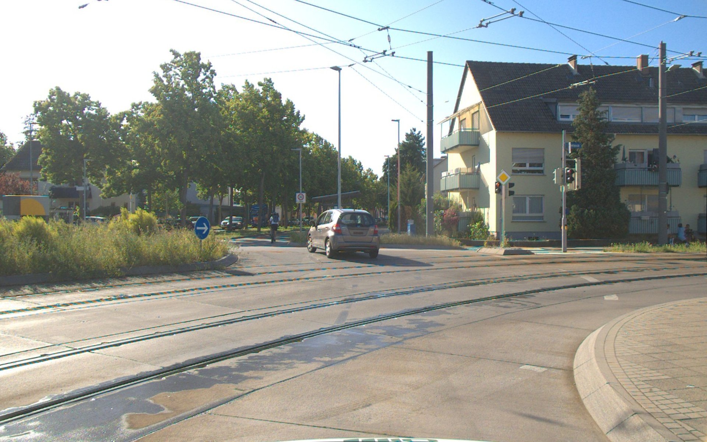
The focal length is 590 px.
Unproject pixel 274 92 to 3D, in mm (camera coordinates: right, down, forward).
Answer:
(-7551, -10673, 53142)

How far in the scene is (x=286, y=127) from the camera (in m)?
53.5

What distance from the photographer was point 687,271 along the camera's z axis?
607 inches

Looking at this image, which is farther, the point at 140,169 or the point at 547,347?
the point at 140,169

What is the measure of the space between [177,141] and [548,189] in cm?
2531

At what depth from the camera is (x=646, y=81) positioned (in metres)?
41.9

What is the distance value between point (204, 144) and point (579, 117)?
85.9 ft

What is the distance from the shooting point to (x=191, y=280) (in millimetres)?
13063

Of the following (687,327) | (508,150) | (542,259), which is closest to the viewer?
(687,327)

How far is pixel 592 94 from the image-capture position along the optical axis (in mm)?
33551

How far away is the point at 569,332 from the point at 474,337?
1385mm

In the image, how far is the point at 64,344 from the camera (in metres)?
6.95

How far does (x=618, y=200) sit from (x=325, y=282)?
25115mm

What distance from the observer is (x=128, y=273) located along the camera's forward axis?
44.7 feet

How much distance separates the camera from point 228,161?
48521 mm

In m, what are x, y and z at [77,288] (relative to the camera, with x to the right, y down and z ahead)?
(-5.42, 1.31, 11.42)

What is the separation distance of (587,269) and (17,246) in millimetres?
13725

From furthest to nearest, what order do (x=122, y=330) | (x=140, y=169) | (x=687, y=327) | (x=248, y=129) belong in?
(x=140, y=169), (x=248, y=129), (x=122, y=330), (x=687, y=327)

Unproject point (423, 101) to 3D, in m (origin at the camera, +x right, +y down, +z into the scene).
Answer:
(3.28, -5.68, 30.53)

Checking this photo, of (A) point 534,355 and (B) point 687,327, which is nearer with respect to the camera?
(A) point 534,355

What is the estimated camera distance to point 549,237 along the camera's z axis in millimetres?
36865

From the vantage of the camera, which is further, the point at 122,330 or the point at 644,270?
the point at 644,270

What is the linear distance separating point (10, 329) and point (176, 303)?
8.61 ft
